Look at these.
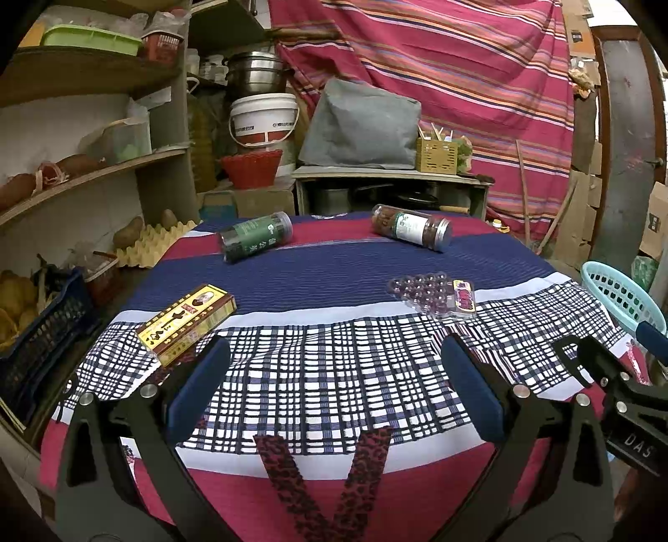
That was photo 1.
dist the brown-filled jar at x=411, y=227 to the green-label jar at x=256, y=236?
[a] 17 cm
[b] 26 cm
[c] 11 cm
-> b
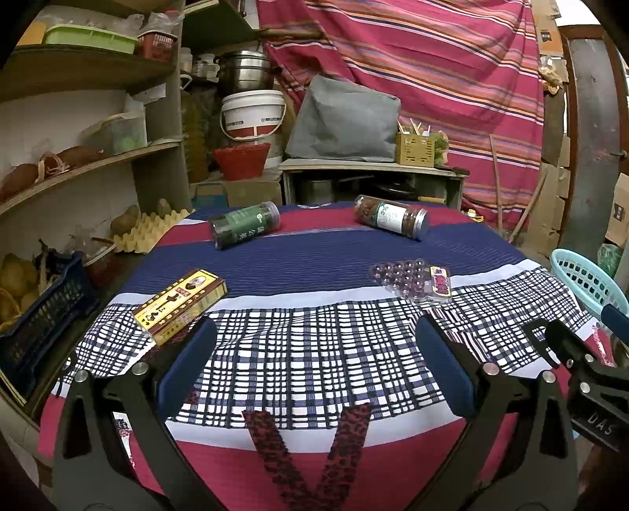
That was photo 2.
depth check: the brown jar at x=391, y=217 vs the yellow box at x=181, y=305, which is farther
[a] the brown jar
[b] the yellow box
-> a
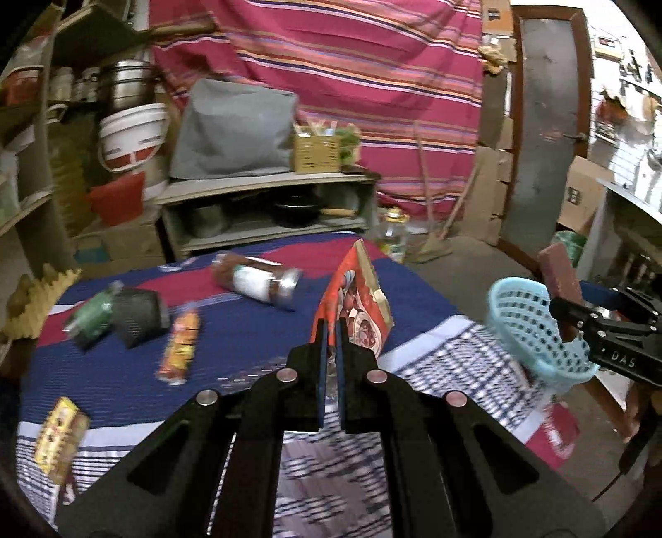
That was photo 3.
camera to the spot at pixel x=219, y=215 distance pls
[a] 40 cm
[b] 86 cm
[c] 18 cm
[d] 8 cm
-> b
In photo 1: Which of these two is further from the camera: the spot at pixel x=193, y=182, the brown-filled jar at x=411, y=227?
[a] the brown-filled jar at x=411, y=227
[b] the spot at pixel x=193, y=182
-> b
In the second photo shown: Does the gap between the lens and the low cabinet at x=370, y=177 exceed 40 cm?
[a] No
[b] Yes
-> b
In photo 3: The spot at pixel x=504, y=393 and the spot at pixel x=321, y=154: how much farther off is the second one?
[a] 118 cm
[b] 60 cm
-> b
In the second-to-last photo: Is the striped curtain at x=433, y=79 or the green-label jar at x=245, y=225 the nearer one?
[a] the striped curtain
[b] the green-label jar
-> b
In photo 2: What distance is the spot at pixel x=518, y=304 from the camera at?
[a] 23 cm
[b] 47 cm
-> a
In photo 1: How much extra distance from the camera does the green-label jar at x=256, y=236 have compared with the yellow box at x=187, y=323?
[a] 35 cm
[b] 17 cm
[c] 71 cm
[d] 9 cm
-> b
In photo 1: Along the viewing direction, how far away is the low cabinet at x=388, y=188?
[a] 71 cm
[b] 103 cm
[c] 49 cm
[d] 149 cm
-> b
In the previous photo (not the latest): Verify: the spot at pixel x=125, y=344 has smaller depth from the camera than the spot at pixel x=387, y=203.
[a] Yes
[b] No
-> a
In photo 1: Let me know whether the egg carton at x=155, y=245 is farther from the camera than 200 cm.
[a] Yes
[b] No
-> b
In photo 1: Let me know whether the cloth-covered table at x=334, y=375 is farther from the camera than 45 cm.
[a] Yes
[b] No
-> b
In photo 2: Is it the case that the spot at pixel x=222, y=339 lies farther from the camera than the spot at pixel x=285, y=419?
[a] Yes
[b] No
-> a
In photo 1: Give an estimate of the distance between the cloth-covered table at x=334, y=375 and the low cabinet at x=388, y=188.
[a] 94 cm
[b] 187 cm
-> a
